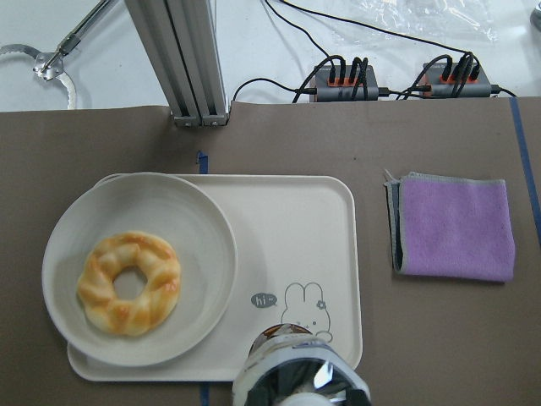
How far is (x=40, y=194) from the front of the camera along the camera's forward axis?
1.513ft

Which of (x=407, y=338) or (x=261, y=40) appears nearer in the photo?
(x=407, y=338)

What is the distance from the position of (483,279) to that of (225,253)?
0.955 ft

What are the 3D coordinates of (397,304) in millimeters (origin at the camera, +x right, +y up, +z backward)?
(141, -115, -437)

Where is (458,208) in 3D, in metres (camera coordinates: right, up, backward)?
(0.219, -0.008, -0.457)

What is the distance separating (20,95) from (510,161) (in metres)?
0.713

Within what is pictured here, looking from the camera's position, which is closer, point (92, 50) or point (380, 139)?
point (380, 139)

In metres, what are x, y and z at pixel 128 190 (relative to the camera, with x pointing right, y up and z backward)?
(-0.160, 0.012, -0.439)

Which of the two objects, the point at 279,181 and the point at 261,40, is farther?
the point at 261,40

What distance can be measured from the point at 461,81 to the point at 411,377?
0.420 meters

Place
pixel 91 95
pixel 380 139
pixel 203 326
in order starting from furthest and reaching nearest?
1. pixel 91 95
2. pixel 380 139
3. pixel 203 326

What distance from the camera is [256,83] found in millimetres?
625

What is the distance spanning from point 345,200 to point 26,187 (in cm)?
37.9

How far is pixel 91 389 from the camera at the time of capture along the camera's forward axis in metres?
0.406

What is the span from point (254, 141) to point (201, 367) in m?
0.265

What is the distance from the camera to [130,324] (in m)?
0.391

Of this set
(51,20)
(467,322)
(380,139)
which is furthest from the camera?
(51,20)

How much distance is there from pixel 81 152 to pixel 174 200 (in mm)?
137

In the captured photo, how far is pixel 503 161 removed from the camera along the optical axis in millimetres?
488

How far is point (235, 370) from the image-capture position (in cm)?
41.0

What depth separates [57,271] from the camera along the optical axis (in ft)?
1.337

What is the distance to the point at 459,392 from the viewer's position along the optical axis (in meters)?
0.414

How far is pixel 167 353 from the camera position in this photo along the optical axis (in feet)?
1.289
